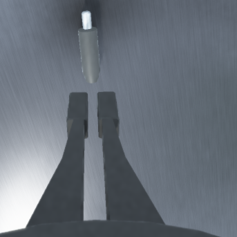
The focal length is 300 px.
Operator: whats the distance gripper tips -> the plug at (89, 49)
A rough figure will do. Write numbers in words.
Robot: five centimetres
